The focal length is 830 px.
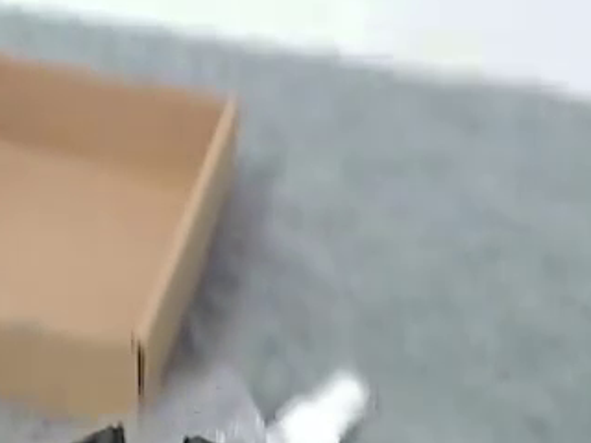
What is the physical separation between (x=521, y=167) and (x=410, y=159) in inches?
2.28

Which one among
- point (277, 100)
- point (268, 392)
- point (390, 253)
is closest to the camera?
point (268, 392)

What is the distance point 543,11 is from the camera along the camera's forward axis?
50.3 centimetres

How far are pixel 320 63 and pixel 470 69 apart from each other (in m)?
0.090

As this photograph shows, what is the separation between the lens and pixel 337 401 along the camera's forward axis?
1.065 feet

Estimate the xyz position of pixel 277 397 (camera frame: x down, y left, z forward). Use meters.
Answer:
(0.070, 0.007, 0.325)

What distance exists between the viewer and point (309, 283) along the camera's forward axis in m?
0.374

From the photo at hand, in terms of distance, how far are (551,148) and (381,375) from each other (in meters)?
0.198

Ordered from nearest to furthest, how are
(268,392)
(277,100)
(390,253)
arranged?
(268,392) < (390,253) < (277,100)

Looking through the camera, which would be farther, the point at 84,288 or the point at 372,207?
the point at 372,207

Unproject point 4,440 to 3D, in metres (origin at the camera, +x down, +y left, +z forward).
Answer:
(0.083, 0.110, 0.301)

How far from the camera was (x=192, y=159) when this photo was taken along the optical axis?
41.4cm

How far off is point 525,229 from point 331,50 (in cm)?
18.1

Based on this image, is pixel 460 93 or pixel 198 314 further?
pixel 460 93

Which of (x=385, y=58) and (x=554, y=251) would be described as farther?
(x=385, y=58)

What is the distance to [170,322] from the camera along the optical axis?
0.325 m

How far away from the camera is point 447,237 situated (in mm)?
410

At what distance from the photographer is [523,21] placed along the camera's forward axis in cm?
50.7

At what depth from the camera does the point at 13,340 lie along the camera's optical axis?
283 millimetres

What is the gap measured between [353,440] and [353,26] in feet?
0.945

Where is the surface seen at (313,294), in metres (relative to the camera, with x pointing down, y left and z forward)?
(0.032, -0.008, 0.369)

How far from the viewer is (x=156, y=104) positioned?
1.303 ft

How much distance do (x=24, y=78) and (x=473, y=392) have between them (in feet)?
0.826
